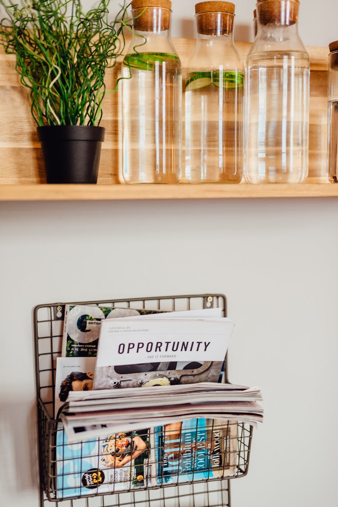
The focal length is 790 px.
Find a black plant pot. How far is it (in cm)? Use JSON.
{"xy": [70, 152], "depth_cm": 114.0}
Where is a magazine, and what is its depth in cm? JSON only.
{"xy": [161, 351], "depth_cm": 124.9}
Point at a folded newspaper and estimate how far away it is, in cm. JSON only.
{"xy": [157, 408], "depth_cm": 116.9}
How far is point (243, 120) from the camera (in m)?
1.25
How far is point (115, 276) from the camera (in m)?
1.32
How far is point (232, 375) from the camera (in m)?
1.39
